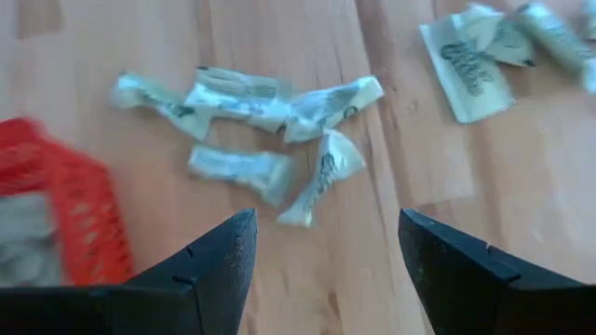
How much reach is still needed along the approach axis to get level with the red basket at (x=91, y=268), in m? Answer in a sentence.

The along-axis distance from the fingertips to the red basket at (x=91, y=268) works out to 0.012 metres.

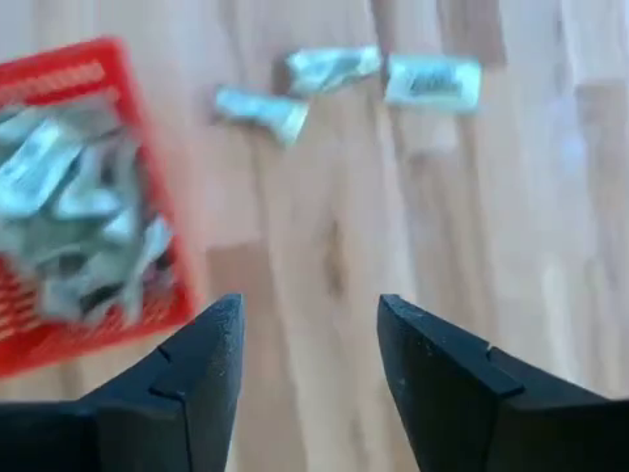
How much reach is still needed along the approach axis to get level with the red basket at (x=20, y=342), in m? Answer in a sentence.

The along-axis distance from the fingertips to the red basket at (x=20, y=342) works out to 0.099 metres.

